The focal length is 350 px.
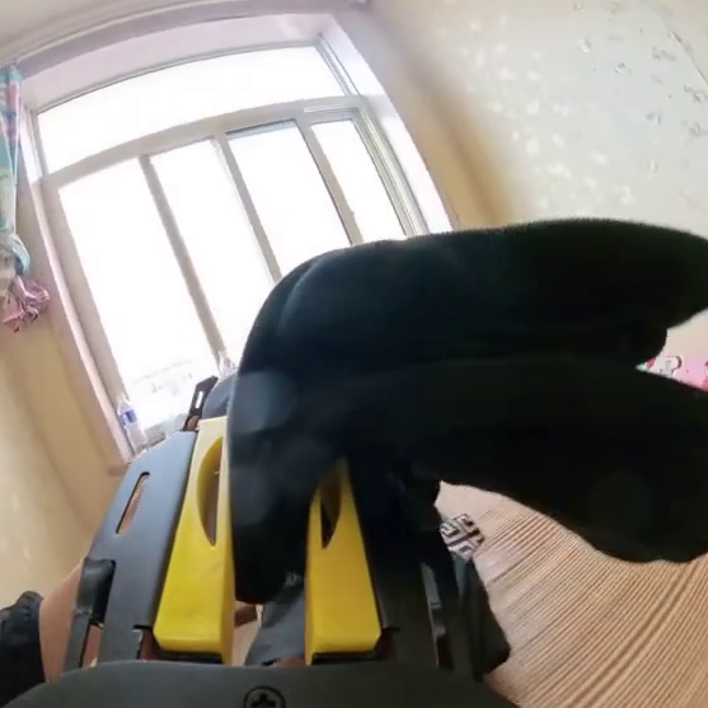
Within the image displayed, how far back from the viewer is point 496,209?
2.12 metres

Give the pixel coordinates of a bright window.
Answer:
[225,202]

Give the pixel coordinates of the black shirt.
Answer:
(492, 380)

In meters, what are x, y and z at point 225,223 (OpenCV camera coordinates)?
(-0.636, -0.714, 1.767)

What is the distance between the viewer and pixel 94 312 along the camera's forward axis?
1428 mm

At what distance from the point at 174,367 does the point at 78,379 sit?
468 mm

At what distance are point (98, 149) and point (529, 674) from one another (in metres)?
2.52

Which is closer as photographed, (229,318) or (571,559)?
(571,559)

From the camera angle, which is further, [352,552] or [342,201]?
[342,201]

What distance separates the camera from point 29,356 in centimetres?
123.3

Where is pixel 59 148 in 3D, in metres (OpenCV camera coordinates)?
(-1.570, -1.335, 1.459)

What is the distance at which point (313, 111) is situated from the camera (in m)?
2.06

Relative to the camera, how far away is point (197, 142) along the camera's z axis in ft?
5.86

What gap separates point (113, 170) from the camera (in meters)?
1.58

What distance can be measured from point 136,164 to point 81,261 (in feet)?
2.12

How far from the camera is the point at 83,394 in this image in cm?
128.6

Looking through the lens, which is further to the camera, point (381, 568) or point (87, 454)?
point (87, 454)

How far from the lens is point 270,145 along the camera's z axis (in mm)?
1940

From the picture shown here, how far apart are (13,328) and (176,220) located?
1.00m
